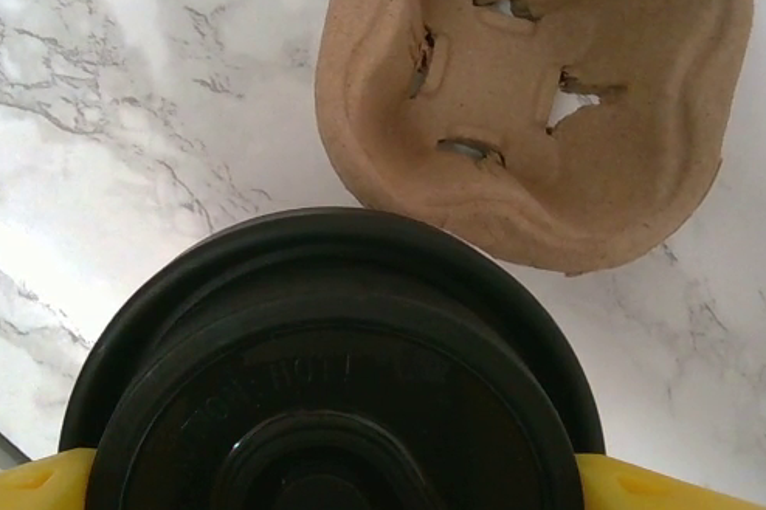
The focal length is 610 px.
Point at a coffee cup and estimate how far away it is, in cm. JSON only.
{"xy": [331, 472], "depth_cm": 7.8}
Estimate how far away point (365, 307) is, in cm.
7.9
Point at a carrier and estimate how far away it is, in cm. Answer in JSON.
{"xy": [535, 61], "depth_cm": 19.2}
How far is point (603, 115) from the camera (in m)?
0.174
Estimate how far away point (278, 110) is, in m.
0.207
